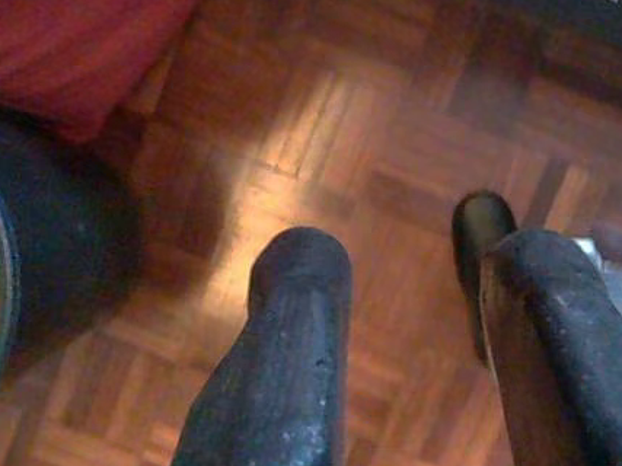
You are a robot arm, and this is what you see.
1. Please compare the dark bin at <8, 273> and point <327, 302> and say which is nearer to the camera.
point <327, 302>
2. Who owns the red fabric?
Can't tell from the photo.
3. Depth ordering question: point <246, 70> in front of point <316, 344> relative to the camera?
no
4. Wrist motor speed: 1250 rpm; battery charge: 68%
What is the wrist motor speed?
The wrist motor speed is 1250 rpm.
5. What is the depth value of the wooden floor at <386, 141>? Use centimetres. Leave out the unit.
63.5
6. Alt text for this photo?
Two dark gripper fingers point down over a wooden parquet floor, with red fabric in a corner.
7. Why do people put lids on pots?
A lid traps heat and steam, so food cooks faster.
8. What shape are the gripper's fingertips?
Rounded.
